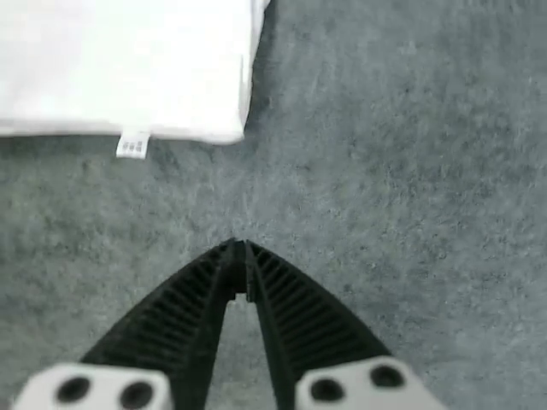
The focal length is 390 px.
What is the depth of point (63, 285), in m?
0.228
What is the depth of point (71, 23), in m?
0.202
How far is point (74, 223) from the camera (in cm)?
22.2
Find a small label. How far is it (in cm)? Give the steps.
Location: (131, 145)
Opposite edges: (118, 143), (147, 145)
Span in the image = √((147 − 118)² + (145 − 143)²) = 29 px
Actual span ≈ 1.6 cm
Depth = focal length × actual span ÷ span in the image = 390 × 1.6 ÷ 29 = 21.5 cm
